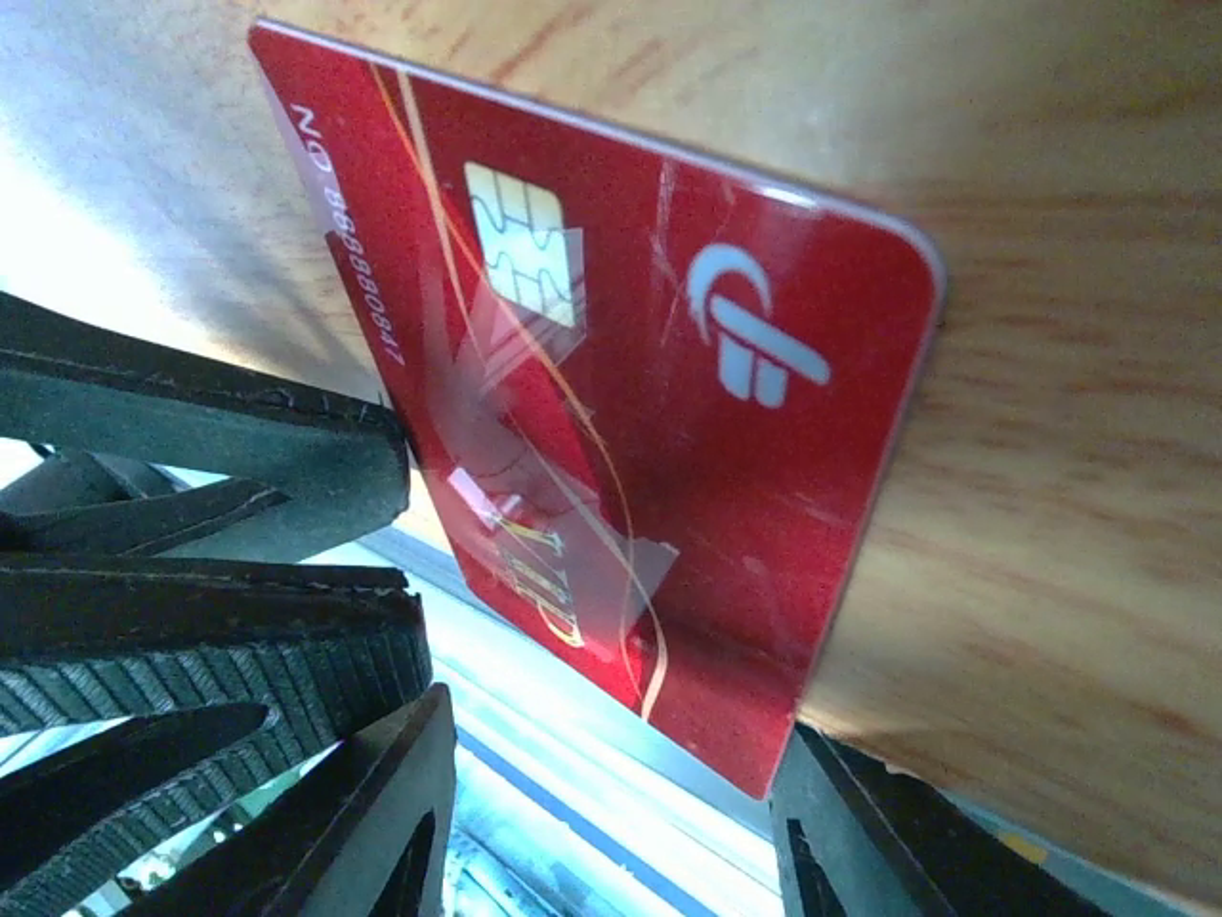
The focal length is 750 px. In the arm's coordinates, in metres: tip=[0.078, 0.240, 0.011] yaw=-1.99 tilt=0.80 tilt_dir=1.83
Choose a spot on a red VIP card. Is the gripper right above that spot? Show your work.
Red VIP card: pixel (646, 344)
Where the gripper would land: (639, 682)
Gap right in the picture ~ -0.002 m
Gap up in the picture ~ 0.059 m
Picture right, in the arm's axes = (cos(yaw), sin(yaw)) = (cos(-1.99), sin(-1.99)) = (-0.407, -0.913)
Picture up, in the arm's axes = (-sin(yaw), cos(yaw)) = (0.913, -0.407)
Move = gap right * picture right + gap up * picture up = -0.002 * (-0.407, -0.913) + 0.059 * (0.913, -0.407) = (0.055, -0.022) m
Goal = tip + move = (0.078, 0.240) + (0.055, -0.022) = (0.133, 0.218) m
Distance to move = sqrt(0.055**2 + (-0.022)**2) = 0.059 m
Lined up (within 0.02 m)? 0.059 >= 0.02, so no
